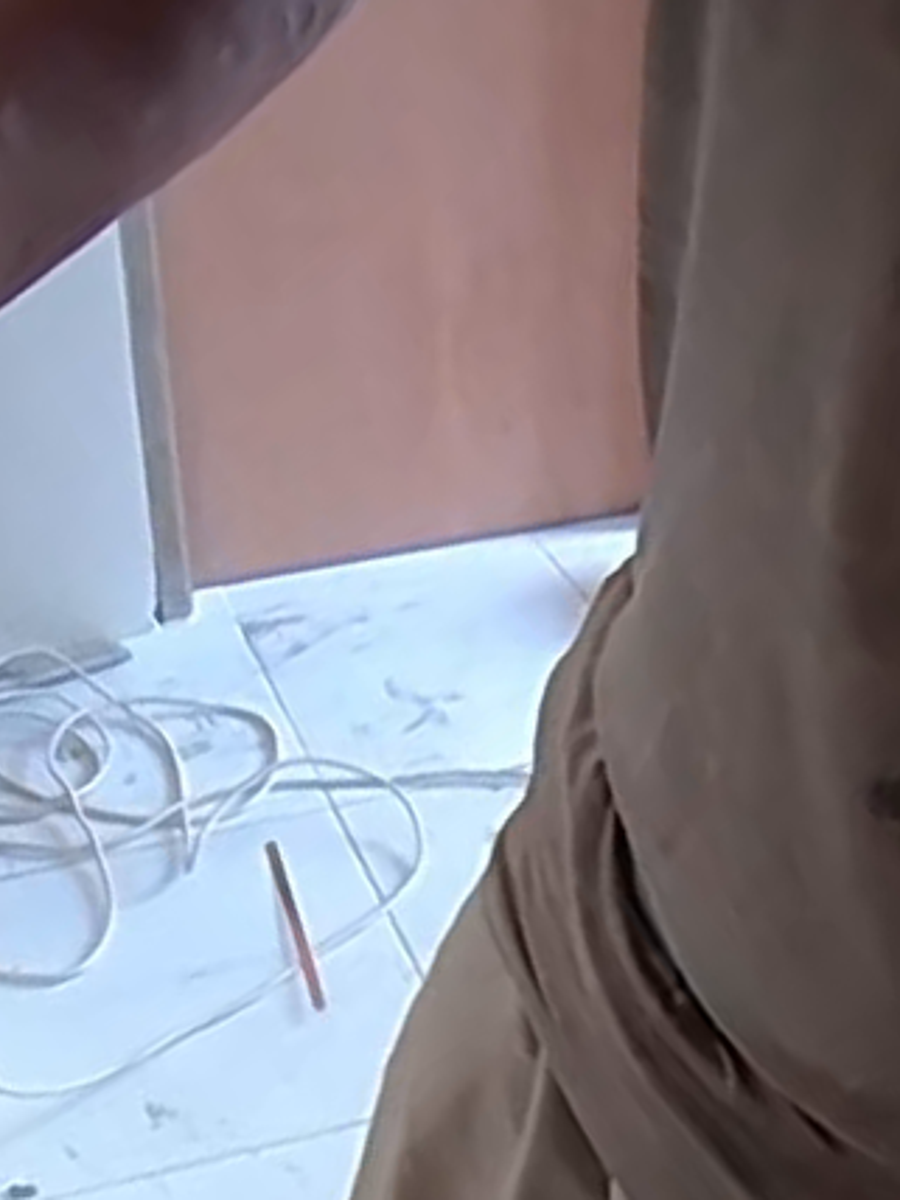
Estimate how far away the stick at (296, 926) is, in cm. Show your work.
Edges: (268, 841), (321, 1011)
True size ≈ 20.2 cm
Size in pixels = sqrt((321 - 268)^2 + (1011 - 841)^2) = 178 px
Focal length ≈ 1660 px
Depth = focal length * true size / size in pixels = 1660 * 20.2 / 178 = 188.4 cm
